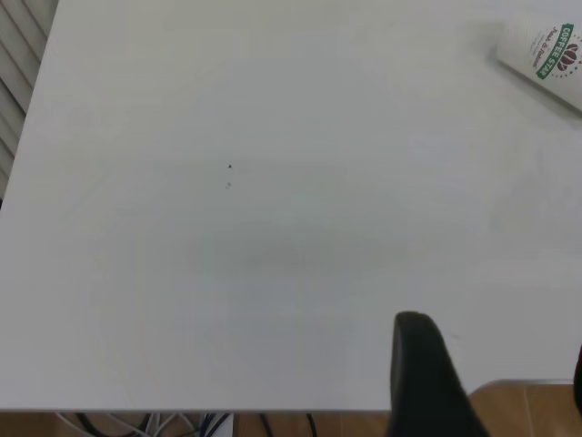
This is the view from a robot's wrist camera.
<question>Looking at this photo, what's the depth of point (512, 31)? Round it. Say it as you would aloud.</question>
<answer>fifty-eight centimetres</answer>
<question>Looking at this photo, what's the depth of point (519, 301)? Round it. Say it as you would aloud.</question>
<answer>forty-nine centimetres</answer>
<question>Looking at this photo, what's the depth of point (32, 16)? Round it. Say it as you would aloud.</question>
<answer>seventy-four centimetres</answer>
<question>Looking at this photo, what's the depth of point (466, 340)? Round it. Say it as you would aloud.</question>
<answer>forty-eight centimetres</answer>
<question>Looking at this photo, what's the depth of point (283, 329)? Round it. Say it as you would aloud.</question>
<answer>forty-nine centimetres</answer>
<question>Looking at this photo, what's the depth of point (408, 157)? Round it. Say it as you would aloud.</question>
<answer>fifty-six centimetres</answer>
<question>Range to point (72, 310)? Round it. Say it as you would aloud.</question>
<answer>fifty centimetres</answer>
